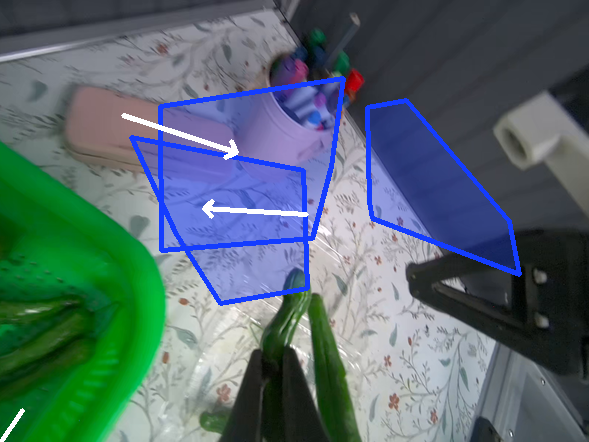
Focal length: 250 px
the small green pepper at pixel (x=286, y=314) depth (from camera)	10.4 centimeters
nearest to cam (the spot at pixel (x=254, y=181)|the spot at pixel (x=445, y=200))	The spot at pixel (x=254, y=181)
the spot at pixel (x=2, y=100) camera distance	21.4 centimeters
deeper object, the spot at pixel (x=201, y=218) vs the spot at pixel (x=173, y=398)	The spot at pixel (x=201, y=218)
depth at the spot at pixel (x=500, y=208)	45.2 centimeters
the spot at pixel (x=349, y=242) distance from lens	38.6 centimeters
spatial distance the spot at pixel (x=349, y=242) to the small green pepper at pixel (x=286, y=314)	29.4 centimeters
